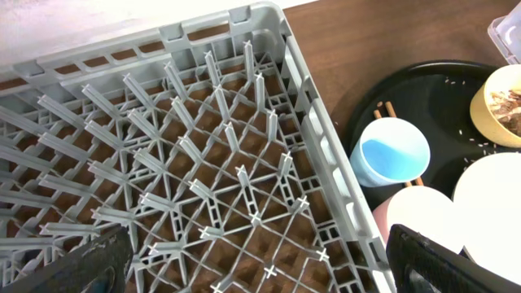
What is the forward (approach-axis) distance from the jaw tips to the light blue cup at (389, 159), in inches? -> approx. 9.2 inches
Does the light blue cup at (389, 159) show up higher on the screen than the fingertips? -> yes
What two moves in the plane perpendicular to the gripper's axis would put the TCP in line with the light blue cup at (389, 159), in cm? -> 16.9 centimeters to the right / 9.4 centimeters down
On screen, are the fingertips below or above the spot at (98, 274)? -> above
